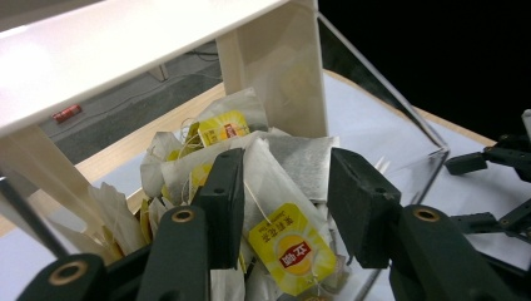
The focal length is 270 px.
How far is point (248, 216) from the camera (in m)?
0.120
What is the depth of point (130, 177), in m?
0.371
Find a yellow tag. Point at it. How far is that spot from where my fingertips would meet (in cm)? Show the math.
Where the fingertips would meet: pixel (290, 166), depth ≈ 11.2 cm
Yellow tag: pixel (296, 253), depth ≈ 10.9 cm
Ahead = object depth − fingertip depth = 10.9 − 11.2 = -0.3 cm
Right of the fingertips ≈ 0.2 cm
Down from the fingertips ≈ 3.5 cm
Straight-line distance = √(ahead² + right² + down²) = √((-0.3)² + 0.2² + 3.5²) = 3.5 cm
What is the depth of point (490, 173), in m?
0.348
